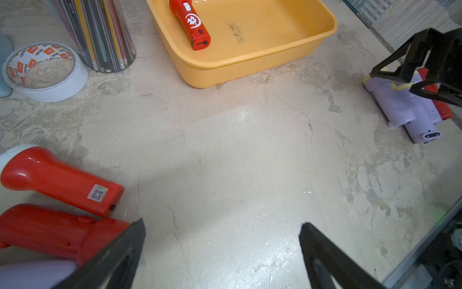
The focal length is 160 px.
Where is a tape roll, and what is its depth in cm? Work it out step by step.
Pixel: (41, 51)
Edges: (44, 42), (44, 102)
Apparent size = 102 - 42 = 60 px
Physical size ~ 9.5 cm
Distance = focal length * physical size / apparent size = 160 * 9.5 / 60 = 25.3 cm
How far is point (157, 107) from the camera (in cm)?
26.7
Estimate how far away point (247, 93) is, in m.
0.312
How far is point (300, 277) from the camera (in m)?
0.214
